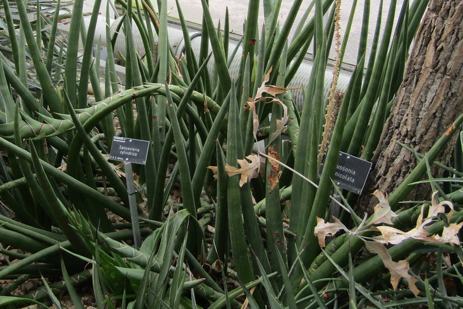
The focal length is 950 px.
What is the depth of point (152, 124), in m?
2.490
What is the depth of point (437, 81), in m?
2.020
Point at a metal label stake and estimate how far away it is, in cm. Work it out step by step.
Pixel: (128, 157)
Endpoints: (127, 138), (137, 247)
Apparent size = sqrt((137 - 127)^2 + (247 - 138)^2) = 109 px
Real size: about 26.4 cm
Depth = focal length * real size / apparent size = 950 * 26.4 / 109 = 230.1 cm
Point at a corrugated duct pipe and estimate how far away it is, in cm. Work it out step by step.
Pixel: (234, 65)
Endpoints: (110, 28), (345, 88)
Apparent size = sqrt((345 - 110)^2 + (88 - 28)^2) = 243 px
Real size: about 103.9 cm
Depth = focal length * real size / apparent size = 950 * 103.9 / 243 = 406.2 cm
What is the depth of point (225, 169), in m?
2.023
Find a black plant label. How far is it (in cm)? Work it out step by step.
Pixel: (351, 173)
Endpoints: (348, 153), (355, 193)
Apparent size = sqrt((355 - 348)^2 + (193 - 153)^2) = 41 px
Real size: about 8.7 cm
Depth = focal length * real size / apparent size = 950 * 8.7 / 41 = 201.6 cm
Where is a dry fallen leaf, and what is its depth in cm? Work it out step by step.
Pixel: (419, 226)
Endpoints: (372, 222), (462, 225)
Apparent size = sqrt((462 - 372)^2 + (225 - 222)^2) = 90 px
Real size: about 17.1 cm
Depth = focal length * real size / apparent size = 950 * 17.1 / 90 = 180.5 cm
